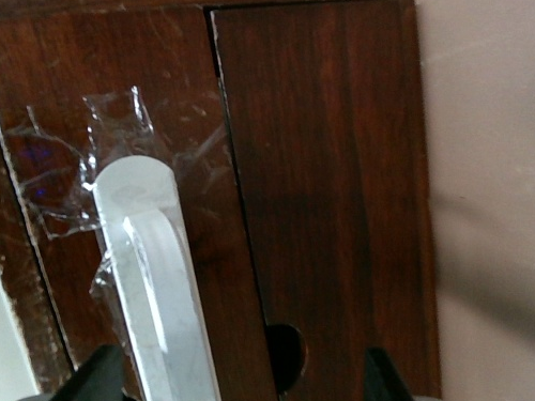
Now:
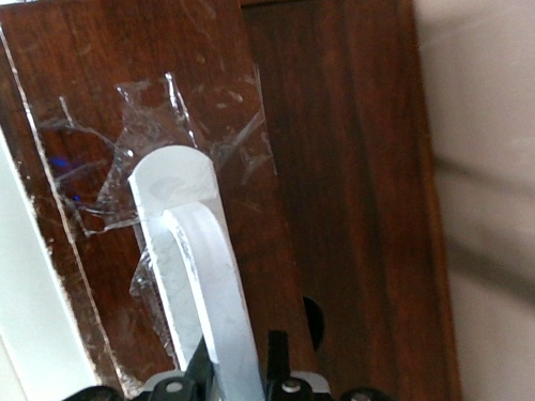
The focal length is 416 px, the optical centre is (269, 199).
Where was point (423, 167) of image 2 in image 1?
[417, 189]
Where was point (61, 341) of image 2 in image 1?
[10, 371]
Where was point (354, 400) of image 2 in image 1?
on the gripper
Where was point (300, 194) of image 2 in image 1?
[287, 214]
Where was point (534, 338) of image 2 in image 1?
[526, 376]
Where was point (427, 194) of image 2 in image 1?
[420, 217]
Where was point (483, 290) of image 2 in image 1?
[473, 321]
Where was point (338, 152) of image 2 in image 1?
[331, 170]
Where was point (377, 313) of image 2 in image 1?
[362, 342]
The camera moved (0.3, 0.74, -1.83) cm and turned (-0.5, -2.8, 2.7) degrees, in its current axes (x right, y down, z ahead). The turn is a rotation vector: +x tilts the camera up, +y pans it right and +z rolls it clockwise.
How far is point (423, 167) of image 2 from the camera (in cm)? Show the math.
Match in image 1: (417, 189)
Lens distortion: small
With the camera's turn undone = (417, 189) rotated by (0.5, 2.8, -2.7) degrees = (440, 178)
Shift in x = 440 - 423 = 17 px
Pixels from centre = 440 - 269 = 171 px
Depth = (focal length · move right - pixels from centre · move ahead) / shift = (416 · 0.3 - 171 · (-1.83)) / 17 = (124.8 - (-312.93)) / 17 = 437.73 / 17 = 25.7 cm
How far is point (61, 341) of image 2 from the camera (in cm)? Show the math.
Match in image 1: (10, 371)
Lens distortion: small
With the camera's turn undone = (10, 371) rotated by (0.5, 2.8, -2.7) degrees = (46, 373)
Shift in y = 373 - 341 = 32 px
Pixels from centre = 373 - 199 = 174 px
Depth = (focal length · move down - pixels from centre · move ahead) / shift = (416 · 0.74 - 174 · (-1.83)) / 32 = (307.84 - (-318.42)) / 32 = 626.26 / 32 = 19.6 cm
